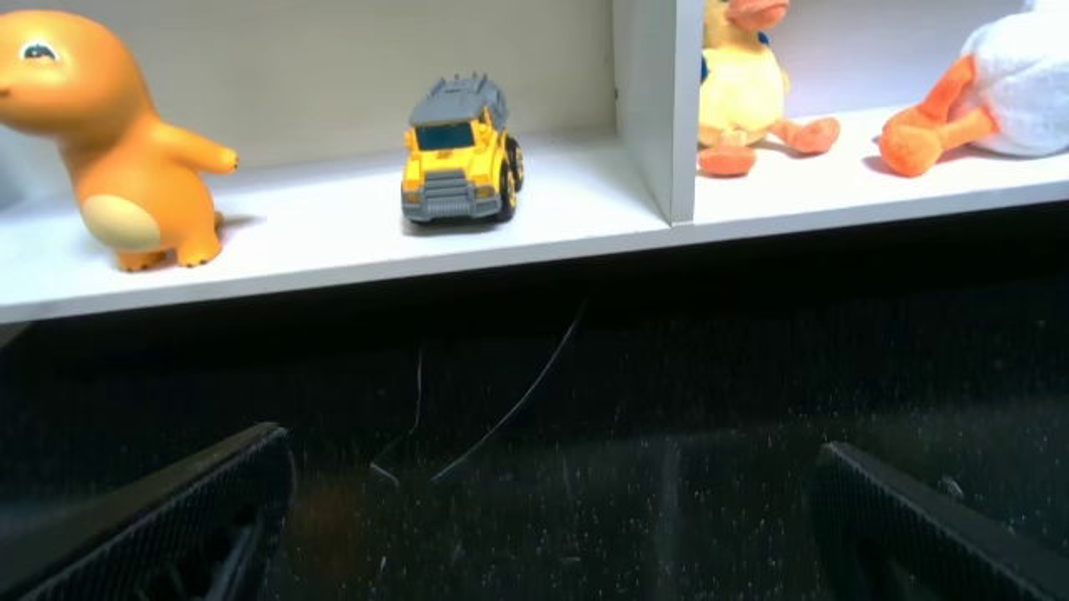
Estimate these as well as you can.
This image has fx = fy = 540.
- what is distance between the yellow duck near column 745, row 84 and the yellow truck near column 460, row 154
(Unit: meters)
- approx. 0.181 m
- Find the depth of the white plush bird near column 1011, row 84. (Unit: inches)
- approx. 11.2 in
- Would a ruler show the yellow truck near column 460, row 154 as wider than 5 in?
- no
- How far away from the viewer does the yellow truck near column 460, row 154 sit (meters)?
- approx. 0.312 m
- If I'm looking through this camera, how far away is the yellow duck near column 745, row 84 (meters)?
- approx. 0.331 m
